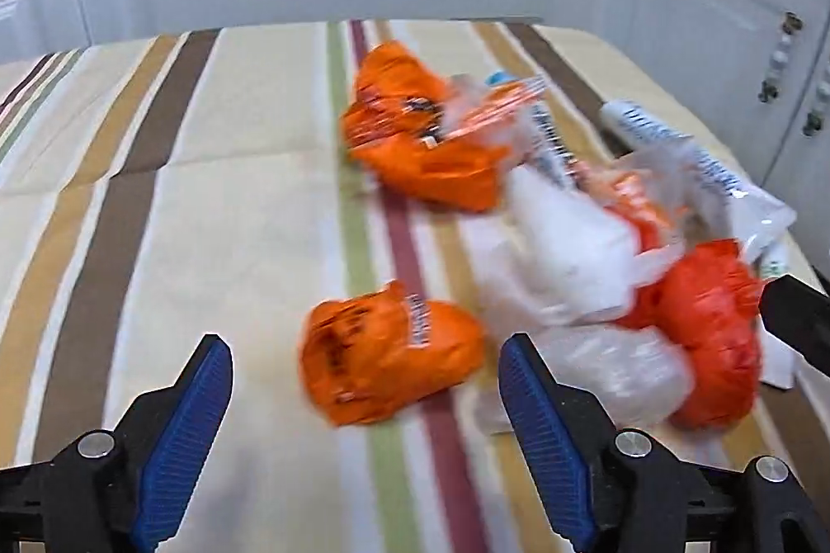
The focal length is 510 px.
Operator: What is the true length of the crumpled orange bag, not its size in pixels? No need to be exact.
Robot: Around 6 cm.
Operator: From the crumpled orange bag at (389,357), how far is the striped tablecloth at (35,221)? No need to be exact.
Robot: Around 21 cm.
